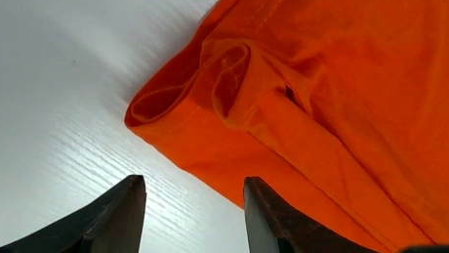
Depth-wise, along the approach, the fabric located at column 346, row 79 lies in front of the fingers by 0.092 m.
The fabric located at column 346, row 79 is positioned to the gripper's right.
